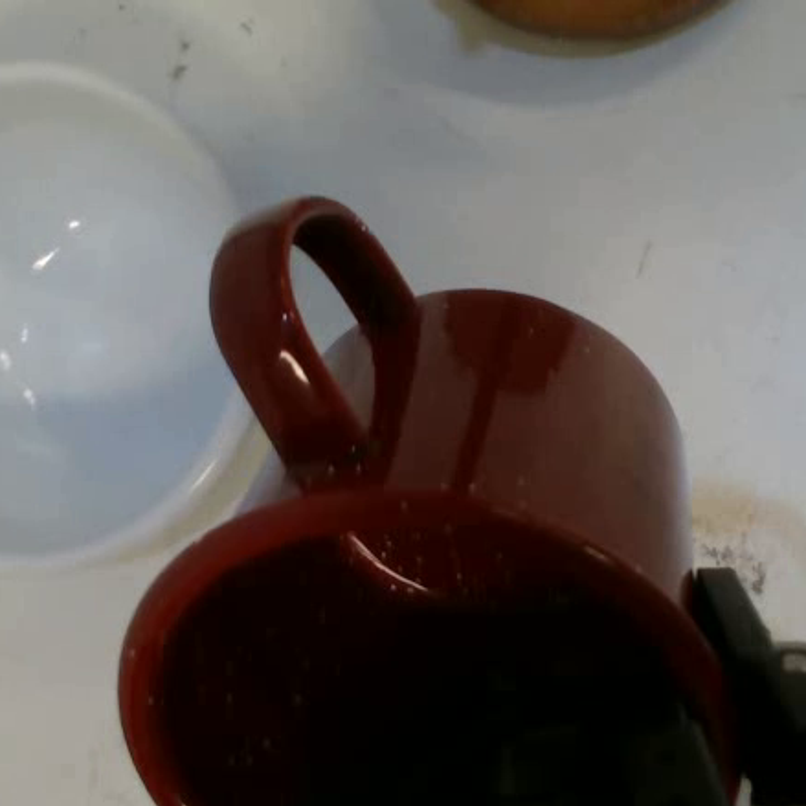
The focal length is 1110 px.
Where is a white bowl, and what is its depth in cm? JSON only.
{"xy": [48, 314], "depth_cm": 38.9}
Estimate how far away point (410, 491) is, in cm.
12.7
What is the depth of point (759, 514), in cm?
35.7
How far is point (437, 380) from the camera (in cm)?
15.6
